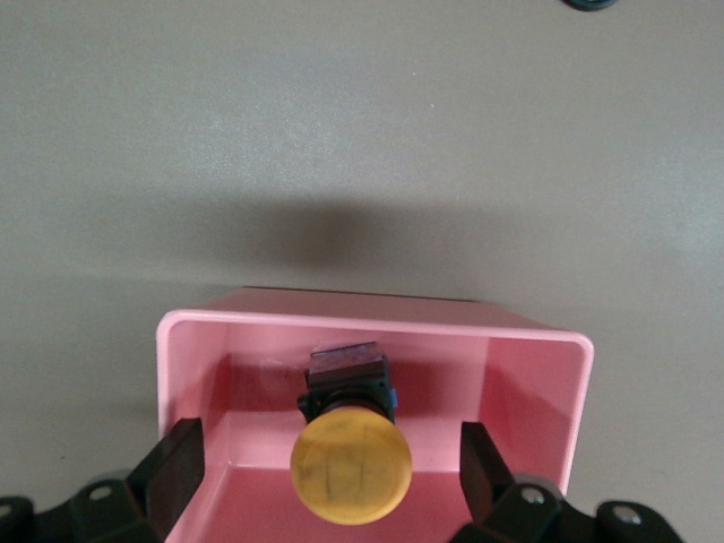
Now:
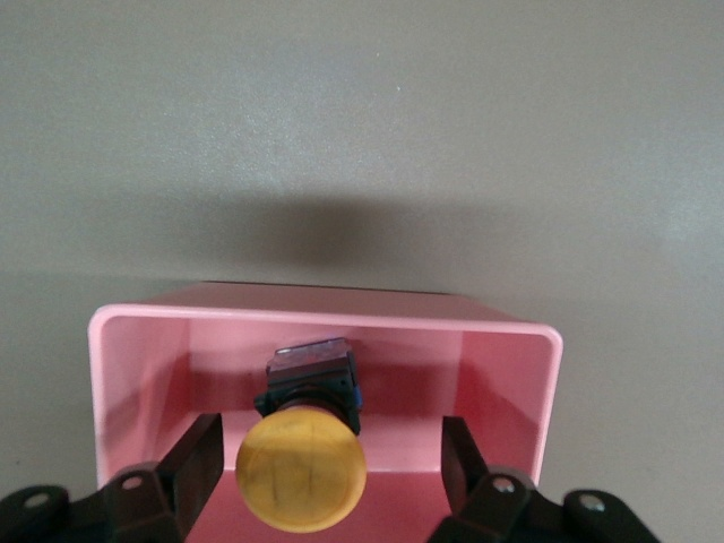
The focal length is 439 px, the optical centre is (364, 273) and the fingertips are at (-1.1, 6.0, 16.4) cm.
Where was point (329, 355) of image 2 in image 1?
[365, 359]
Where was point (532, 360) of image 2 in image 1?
[563, 365]
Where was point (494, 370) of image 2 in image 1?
[523, 374]
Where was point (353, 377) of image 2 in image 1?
[389, 379]
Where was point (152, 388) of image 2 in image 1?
[201, 388]
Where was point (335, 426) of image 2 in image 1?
[384, 426]
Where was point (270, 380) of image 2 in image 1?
[311, 382]
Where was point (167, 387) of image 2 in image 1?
[212, 387]
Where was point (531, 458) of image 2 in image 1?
[560, 461]
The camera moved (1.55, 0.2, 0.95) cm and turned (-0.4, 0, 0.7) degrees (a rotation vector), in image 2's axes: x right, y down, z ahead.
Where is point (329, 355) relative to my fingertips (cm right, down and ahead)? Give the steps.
In image 1: (365, 359)
Lens distortion: small
With the camera's turn undone = (365, 359) rotated by (0.4, 0, -0.7) degrees = (366, 356)
Disparity in x = 366 - 329 = 37 px
Pixels from centre = 366 - 364 = 2 px
Depth = (focal length * move right - pixels from centre * move ahead) / disparity = (439 * 1.55 - 2 * 0.95) / 37 = (680.45 - 1.9) / 37 = 678.55 / 37 = 18.3 cm
Right of the camera = (x - centre x) * depth / focal length = (329 - 364) * 18.3 / 439 = -1.5 cm
Down from the camera = (y - centre y) * depth / focal length = (355 - 273) * 18.3 / 439 = 3.4 cm
Offset = (right, down, depth) - fingertips = (-1.5, 3.4, 18.3) - (-1.1, 6.0, 16.4) = (-0.4, -2.6, 1.9) cm
Between the fingers? no
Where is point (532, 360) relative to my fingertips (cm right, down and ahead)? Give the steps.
In image 1: (563, 365)
Lens distortion: small
With the camera's turn undone = (563, 365) rotated by (0.4, 0, -0.7) degrees = (564, 359)
Disparity in x = 564 - 532 = 32 px
Pixels from centre = 564 - 364 = 200 px
Depth = (focal length * move right - pixels from centre * move ahead) / disparity = (439 * 1.55 - 200 * 0.95) / 32 = (680.45 - 190) / 32 = 490.45 / 32 = 15.3 cm
Right of the camera = (x - centre x) * depth / focal length = (532 - 364) * 15.3 / 439 = 5.9 cm
Down from the camera = (y - centre y) * depth / focal length = (360 - 273) * 15.3 / 439 = 3.0 cm
Offset = (right, down, depth) - fingertips = (5.9, 3.0, 15.3) - (-1.1, 6.0, 16.4) = (7.0, -3.0, -1.1) cm
Between the fingers? no
